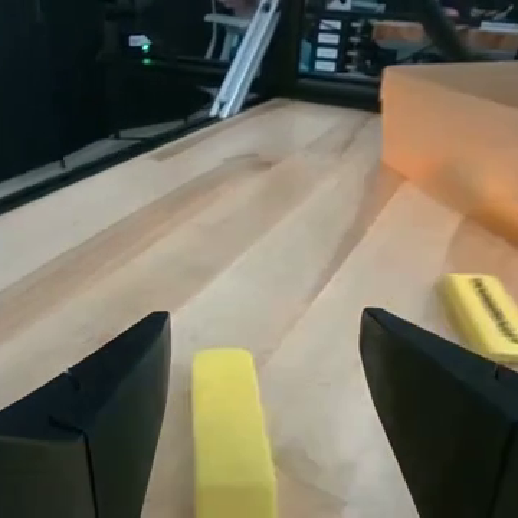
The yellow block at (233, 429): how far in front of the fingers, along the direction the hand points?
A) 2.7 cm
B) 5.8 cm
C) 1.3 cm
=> C
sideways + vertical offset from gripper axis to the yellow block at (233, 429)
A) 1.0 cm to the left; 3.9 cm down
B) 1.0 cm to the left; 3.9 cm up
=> A
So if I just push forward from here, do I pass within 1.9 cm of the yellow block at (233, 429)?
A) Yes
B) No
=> B
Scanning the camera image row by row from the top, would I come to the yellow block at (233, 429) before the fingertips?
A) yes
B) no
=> B
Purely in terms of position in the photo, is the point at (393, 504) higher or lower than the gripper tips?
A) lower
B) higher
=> A
